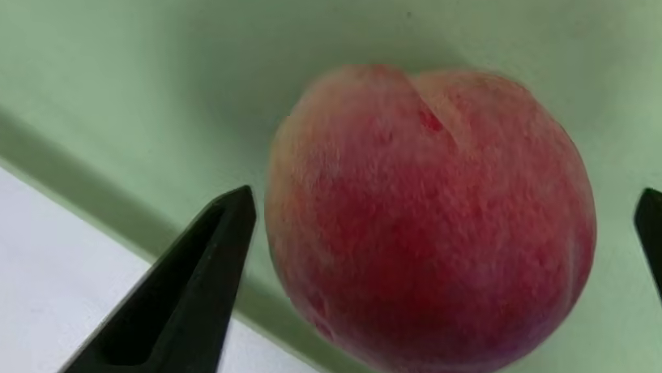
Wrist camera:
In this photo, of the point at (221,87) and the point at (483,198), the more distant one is the point at (221,87).
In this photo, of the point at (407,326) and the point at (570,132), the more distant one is the point at (570,132).
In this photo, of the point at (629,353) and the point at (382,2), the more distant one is the point at (629,353).
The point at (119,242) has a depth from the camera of 15.8 centimeters.
